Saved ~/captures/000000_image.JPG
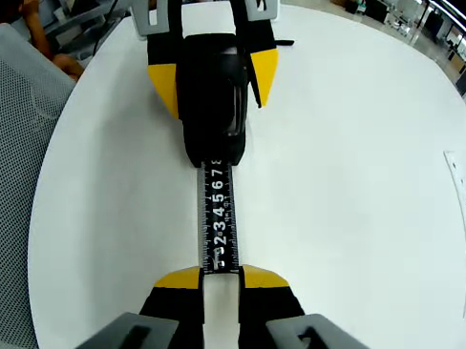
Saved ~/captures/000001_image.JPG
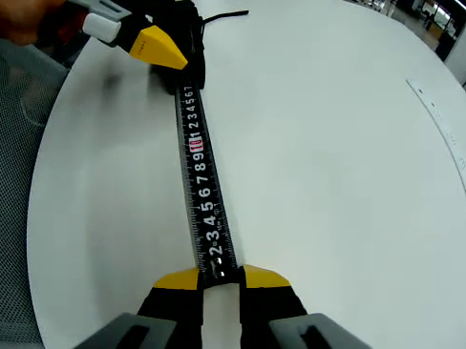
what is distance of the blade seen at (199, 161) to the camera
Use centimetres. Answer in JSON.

{"estimate_cm": 14.0}

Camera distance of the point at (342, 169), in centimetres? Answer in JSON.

{"estimate_cm": 15.6}

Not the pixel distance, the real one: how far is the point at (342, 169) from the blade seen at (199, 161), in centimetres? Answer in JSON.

{"estimate_cm": 11.9}

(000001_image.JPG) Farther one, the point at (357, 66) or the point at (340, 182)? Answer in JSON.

{"estimate": "point at (357, 66)"}

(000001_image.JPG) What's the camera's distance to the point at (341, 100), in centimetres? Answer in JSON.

{"estimate_cm": 18.9}

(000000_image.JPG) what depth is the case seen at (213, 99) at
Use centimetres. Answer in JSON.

{"estimate_cm": 11.2}

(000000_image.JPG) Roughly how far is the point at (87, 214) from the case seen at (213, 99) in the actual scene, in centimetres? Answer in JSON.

{"estimate_cm": 14.3}

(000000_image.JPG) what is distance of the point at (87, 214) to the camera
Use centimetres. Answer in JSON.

{"estimate_cm": 14.1}

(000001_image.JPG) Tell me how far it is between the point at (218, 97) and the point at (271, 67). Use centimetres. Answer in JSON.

{"estimate_cm": 8.0}

